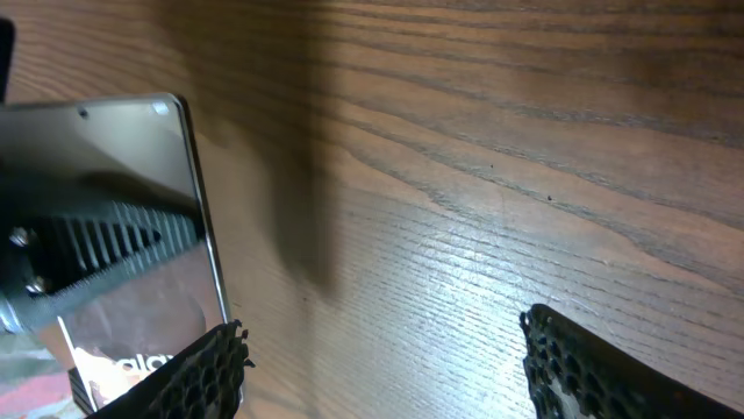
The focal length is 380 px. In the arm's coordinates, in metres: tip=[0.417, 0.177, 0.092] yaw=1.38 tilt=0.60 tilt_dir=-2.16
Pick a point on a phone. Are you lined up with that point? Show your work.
Phone: at (114, 226)
Going straight down, the gripper lands at: (483, 244)
Offset right in the picture ~ -0.118 m
Offset up in the picture ~ 0.016 m
Picture right, in the arm's axes = (cos(yaw), sin(yaw)) = (cos(1.38), sin(1.38)) = (0.190, 0.982)
Picture up, in the arm's axes = (-sin(yaw), cos(yaw)) = (-0.982, 0.190)
Move = offset right * picture right + offset up * picture up = -0.118 * (0.190, 0.982) + 0.016 * (-0.982, 0.190) = (-0.038, -0.113) m
New position = tip + move = (0.417, 0.177) + (-0.038, -0.113) = (0.379, 0.064) m
Length of the move = sqrt((-0.038)**2 + (-0.113)**2) = 0.119 m
Lined up (within 0.02 m)? 0.119 >= 0.02, so no
